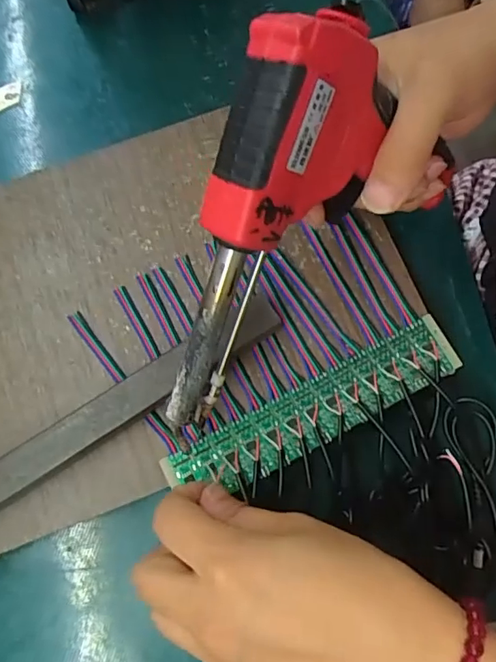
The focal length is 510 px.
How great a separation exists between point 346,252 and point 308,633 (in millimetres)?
190

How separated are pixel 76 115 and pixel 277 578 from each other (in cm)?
31.9

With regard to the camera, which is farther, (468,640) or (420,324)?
(420,324)

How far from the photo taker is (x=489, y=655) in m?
0.17

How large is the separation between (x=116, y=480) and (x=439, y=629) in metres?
0.16

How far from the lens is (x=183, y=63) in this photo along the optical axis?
14.30 inches

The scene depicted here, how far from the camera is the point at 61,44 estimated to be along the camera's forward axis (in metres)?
0.36

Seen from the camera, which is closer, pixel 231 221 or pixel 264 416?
pixel 231 221

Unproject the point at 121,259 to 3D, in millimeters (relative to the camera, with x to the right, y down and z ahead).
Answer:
(-73, -41, 290)

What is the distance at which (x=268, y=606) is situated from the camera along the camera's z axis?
0.592ft

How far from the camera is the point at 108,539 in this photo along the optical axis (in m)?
0.28

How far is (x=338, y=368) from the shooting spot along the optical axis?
273mm

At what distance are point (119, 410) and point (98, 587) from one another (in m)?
0.10

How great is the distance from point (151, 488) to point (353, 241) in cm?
17.4

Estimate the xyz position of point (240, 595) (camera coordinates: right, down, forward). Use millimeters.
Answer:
(-3, 96, 183)

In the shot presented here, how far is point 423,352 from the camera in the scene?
10.80 inches

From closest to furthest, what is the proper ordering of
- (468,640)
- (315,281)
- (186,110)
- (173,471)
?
(468,640), (173,471), (315,281), (186,110)

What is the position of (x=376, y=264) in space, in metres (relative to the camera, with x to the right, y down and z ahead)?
(0.073, -0.038, 0.287)

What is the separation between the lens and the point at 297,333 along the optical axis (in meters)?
0.28

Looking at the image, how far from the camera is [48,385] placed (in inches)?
10.75

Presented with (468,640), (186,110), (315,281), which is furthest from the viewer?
(186,110)

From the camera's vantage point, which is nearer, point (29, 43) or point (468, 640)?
point (468, 640)

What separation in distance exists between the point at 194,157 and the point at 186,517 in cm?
20.6
